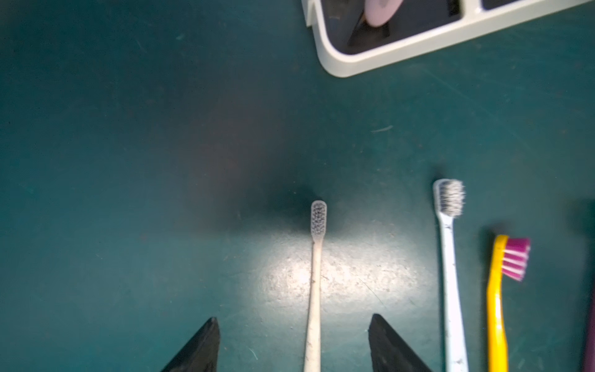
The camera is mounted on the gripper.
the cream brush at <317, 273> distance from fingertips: 5.4 centimetres
